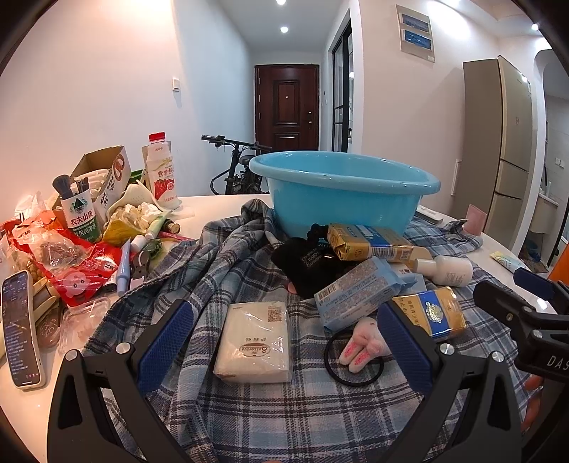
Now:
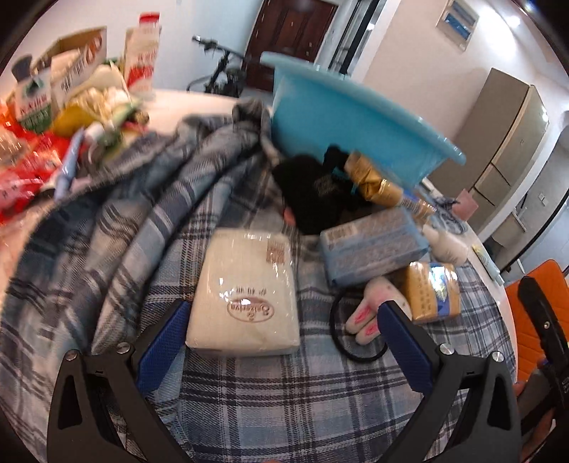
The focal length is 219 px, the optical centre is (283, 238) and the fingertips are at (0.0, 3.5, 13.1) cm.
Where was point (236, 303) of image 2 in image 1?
[245, 346]
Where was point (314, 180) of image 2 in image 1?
[301, 256]
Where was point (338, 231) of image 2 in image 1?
[325, 290]
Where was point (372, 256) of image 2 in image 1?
[350, 303]
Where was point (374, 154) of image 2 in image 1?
[350, 218]
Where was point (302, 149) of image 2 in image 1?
[297, 229]
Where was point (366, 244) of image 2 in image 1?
[345, 294]
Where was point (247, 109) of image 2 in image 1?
[252, 208]
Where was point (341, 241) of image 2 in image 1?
[328, 297]
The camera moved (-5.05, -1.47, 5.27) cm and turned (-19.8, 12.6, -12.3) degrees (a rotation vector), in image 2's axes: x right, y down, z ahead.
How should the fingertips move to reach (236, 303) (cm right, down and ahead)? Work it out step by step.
In image 1: (245, 346)
Lens distortion: too large to triangulate
Depth ≈ 10.4 cm
Right of the camera ≈ -2.3 cm
Down from the camera ≈ 3.3 cm
From the fingertips = (right, down, depth) − fingertips = (-2.3, 3.3, 10.4) − (0.0, 3.5, 13.1) = (-2.3, -0.2, -2.7) cm
Between the fingers? maybe
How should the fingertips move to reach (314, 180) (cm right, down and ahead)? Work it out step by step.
In image 1: (301, 256)
Lens distortion: small
Corrected for the turn = (301, 256) rotated by (19.8, -12.6, 12.3) degrees = (256, 177)
Parallax in x = 256 − 314 = -58 px
Pixels from centre = 256 − 283 = -27 px
Depth = (focal length × move right − pixels from centre × move ahead) / parallax = (219 × (-5.05) − (-27) × 5.27) / (-58) = (-1105.95 − (-142.29)) / (-58) = -963.66 / (-58) = 16.6 cm
Right of the camera ≈ 2.4 cm
Down from the camera ≈ -4.6 cm
From the fingertips = (right, down, depth) − fingertips = (2.4, -4.6, 16.6) − (0.0, 3.5, 13.1) = (2.4, -8.1, 3.5) cm
Between the fingers? no
